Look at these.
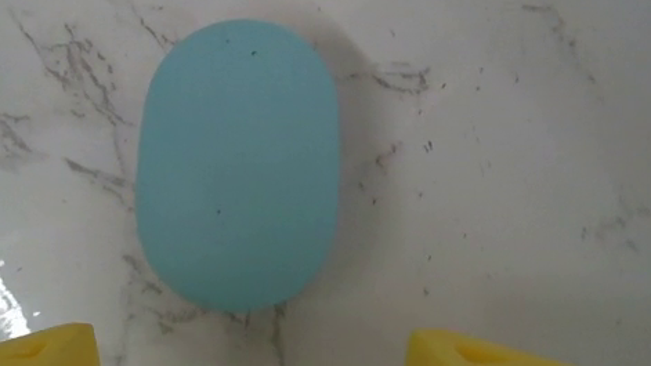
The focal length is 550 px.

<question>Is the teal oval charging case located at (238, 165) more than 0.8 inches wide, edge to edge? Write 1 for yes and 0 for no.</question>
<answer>1</answer>
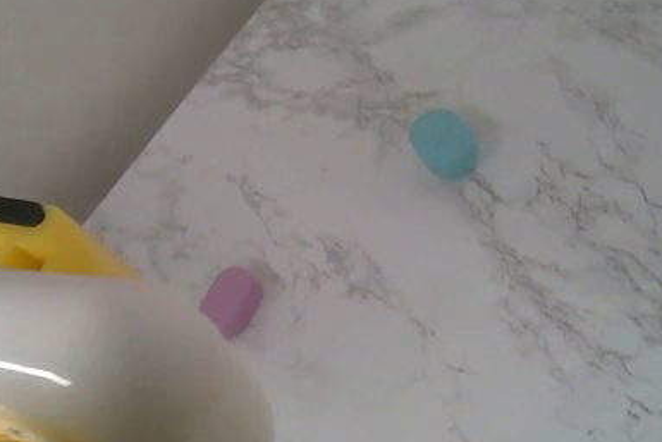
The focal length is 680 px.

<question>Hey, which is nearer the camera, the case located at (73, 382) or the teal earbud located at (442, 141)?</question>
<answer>The case.</answer>
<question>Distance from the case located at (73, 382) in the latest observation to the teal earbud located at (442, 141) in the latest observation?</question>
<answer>18.7 inches.</answer>
